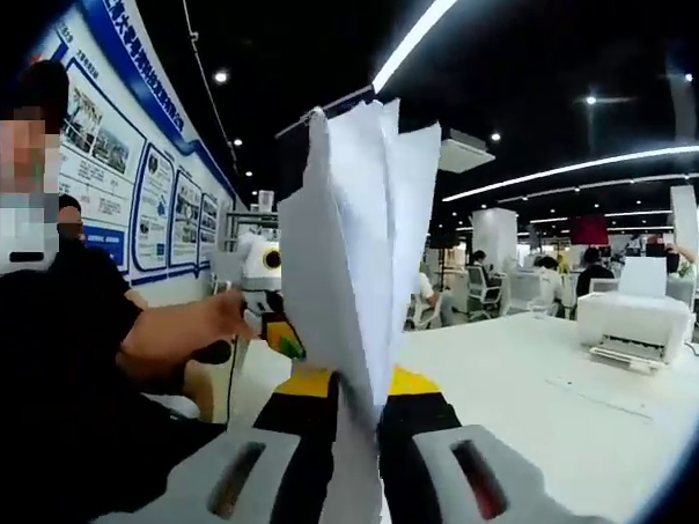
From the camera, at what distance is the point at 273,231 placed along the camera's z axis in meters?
4.843

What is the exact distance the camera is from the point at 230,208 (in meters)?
5.144

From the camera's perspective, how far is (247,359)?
48.0 cm

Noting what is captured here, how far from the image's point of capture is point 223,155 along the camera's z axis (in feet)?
12.056

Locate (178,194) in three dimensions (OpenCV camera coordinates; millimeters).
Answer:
(-1967, -765, 2227)

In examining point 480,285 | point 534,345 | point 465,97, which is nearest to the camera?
point 534,345

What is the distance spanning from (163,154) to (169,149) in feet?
0.469

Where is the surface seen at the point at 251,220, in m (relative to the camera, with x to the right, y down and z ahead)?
(-2.274, -0.963, 5.299)

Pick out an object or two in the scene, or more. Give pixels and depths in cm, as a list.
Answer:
- upright papers [355, 257]: 9.4 cm
- white table [541, 384]: 32.0 cm

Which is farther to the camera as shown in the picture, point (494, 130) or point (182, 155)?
point (494, 130)

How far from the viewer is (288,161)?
40.43 inches

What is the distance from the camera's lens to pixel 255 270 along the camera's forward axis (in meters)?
0.282

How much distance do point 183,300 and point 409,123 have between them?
373.0cm

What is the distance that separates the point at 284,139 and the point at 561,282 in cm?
273.7

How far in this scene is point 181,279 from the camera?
245.0cm

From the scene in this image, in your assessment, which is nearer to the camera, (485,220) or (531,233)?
(531,233)

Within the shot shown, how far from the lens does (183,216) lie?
2437mm

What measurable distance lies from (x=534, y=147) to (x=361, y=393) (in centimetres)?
416.2
